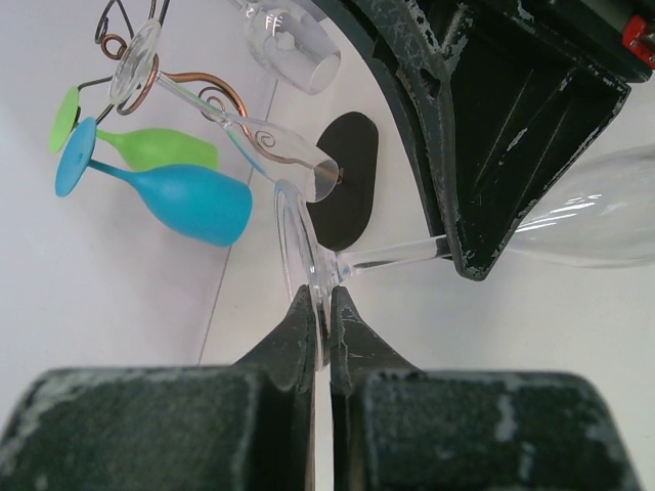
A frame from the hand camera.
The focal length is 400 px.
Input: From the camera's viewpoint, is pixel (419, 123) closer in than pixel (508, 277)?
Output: Yes.
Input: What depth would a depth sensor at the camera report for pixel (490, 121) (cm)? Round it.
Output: Around 13 cm.
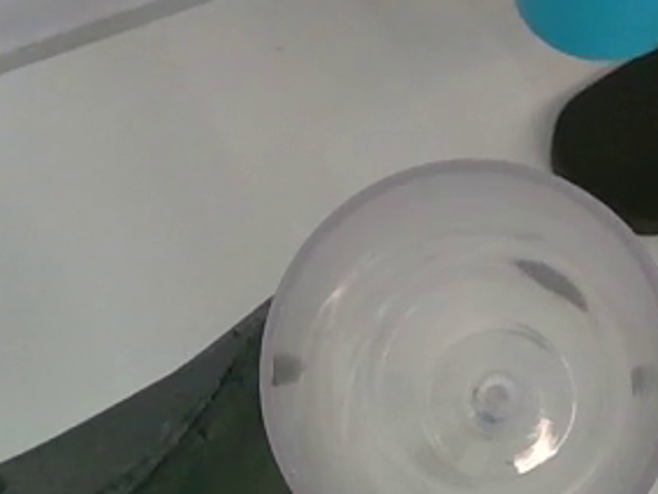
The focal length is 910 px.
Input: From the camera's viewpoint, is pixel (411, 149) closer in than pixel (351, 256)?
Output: No.
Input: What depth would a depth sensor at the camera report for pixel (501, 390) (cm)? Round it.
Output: Around 11 cm.
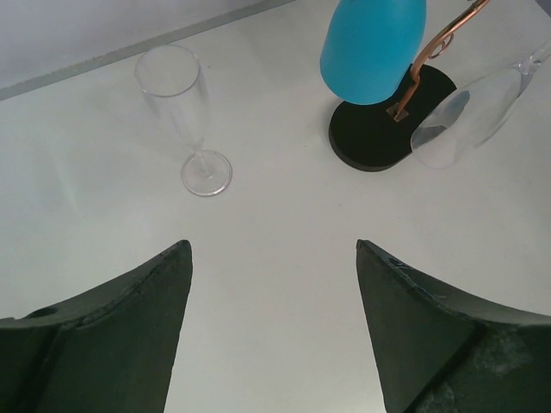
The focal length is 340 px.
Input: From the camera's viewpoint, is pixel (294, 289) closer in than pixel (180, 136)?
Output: No.
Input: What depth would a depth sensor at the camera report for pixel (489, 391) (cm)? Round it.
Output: Around 6 cm.
